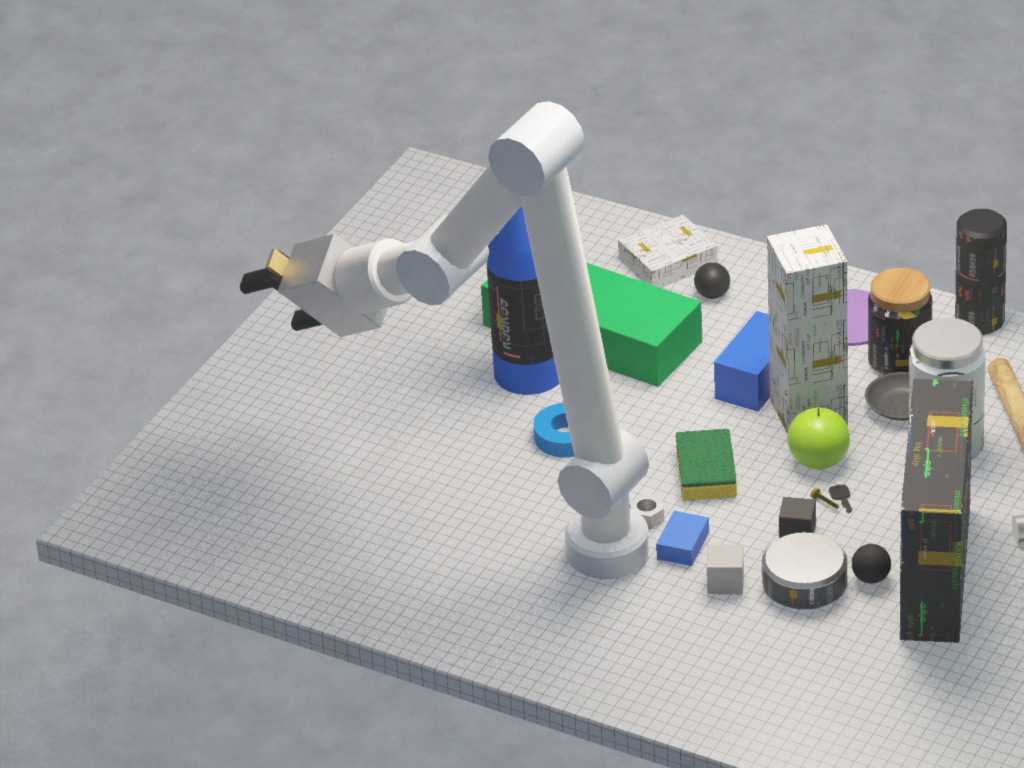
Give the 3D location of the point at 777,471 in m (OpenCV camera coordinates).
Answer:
(0.273, 0.090, 4.417)

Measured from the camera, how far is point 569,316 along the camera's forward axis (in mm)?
4134

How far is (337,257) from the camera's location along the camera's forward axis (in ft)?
14.094

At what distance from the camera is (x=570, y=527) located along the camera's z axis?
430.8cm

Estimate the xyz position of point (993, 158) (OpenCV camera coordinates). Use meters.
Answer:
(0.706, -0.331, 6.295)

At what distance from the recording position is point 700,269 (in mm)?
4640

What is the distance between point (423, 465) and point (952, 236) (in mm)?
1864

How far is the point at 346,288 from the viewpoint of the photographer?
4.276 m

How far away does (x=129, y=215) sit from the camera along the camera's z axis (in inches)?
247.73

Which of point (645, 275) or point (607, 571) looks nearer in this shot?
point (607, 571)

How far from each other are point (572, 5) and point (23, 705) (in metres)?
1.736

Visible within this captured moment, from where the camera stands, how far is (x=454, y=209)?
13.632 ft

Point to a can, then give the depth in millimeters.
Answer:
(804, 571), 4236 millimeters

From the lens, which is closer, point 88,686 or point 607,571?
point 607,571

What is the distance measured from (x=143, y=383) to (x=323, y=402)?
1457mm

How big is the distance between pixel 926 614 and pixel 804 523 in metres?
0.190

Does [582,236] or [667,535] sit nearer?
[667,535]

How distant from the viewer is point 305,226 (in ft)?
20.498
